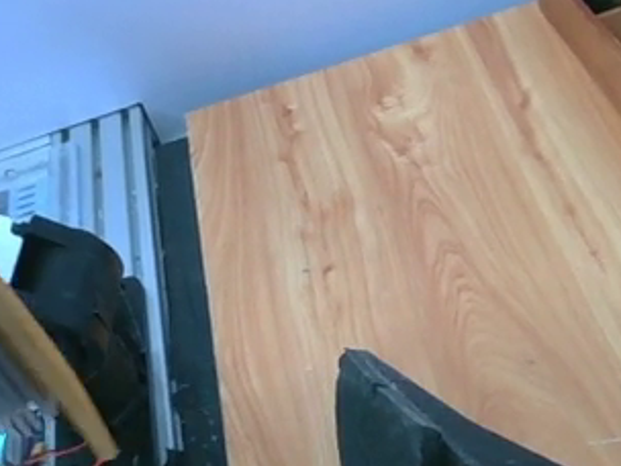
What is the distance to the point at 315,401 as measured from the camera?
0.56 m

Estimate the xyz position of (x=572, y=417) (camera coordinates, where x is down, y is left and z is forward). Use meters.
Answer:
(0.103, -0.143, 0.516)

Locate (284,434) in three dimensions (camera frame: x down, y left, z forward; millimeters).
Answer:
(124, 17, 545)

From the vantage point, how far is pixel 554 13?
2.369 ft

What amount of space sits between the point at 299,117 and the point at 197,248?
145 mm

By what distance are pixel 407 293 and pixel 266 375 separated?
4.21 inches

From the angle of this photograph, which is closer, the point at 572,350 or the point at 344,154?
the point at 572,350

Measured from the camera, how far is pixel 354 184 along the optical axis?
67.0 centimetres

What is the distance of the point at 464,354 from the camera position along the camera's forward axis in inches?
21.90

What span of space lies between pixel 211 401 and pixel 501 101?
31.4 cm

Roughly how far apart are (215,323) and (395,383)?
0.49 m

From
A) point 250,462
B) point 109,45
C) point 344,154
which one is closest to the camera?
point 250,462

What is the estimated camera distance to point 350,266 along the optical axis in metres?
0.62

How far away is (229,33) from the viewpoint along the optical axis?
0.76 meters

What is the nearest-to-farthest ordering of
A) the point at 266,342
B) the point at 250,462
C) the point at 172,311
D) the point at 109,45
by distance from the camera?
the point at 250,462 → the point at 266,342 → the point at 172,311 → the point at 109,45

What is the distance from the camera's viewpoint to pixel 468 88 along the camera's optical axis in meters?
0.71

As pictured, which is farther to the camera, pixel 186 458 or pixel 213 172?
pixel 213 172

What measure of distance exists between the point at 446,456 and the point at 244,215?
581 mm

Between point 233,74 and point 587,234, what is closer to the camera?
point 587,234

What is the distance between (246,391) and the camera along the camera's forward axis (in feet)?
1.87

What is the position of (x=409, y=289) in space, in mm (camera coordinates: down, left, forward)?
(37, -62, 597)

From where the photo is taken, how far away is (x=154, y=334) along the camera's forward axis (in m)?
0.62

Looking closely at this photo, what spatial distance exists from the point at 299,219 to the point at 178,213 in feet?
0.35
